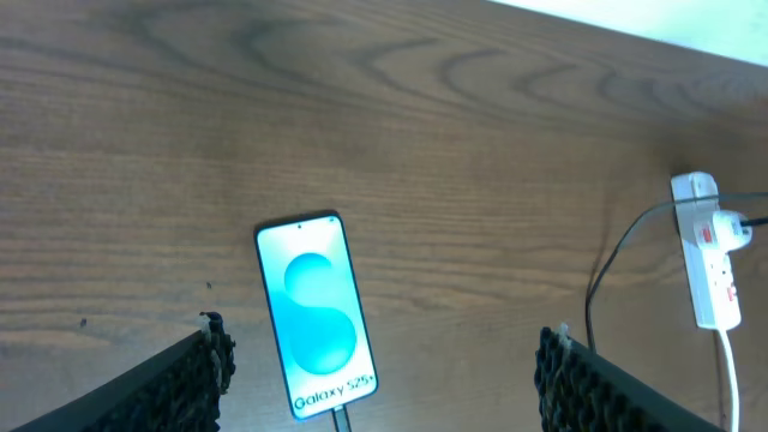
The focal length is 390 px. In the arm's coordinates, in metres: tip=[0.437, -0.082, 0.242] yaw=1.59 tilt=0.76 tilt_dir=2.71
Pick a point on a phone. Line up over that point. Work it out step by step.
Phone: at (307, 274)
Where the gripper would land: (272, 315)
Gap right in the picture ≈ 0.026 m
Gap up in the picture ≈ 0.033 m
Picture right, in the arm's axes = (cos(yaw), sin(yaw)) = (cos(1.59), sin(1.59)) = (-0.019, 1.000)
Picture up, in the arm's axes = (-sin(yaw), cos(yaw)) = (-1.000, -0.019)
Move = gap right × picture right + gap up × picture up = 0.026 × (-0.019, 1.000) + 0.033 × (-1.000, -0.019) = (-0.033, 0.025) m
Goal = tip + move = (0.437, -0.082) + (-0.033, 0.025) = (0.404, -0.057) m
Distance to move = √((-0.033)² + 0.025²) = 0.041 m
Lined up to begin with (within 0.02 m)? 0.041 ≥ 0.02, so no
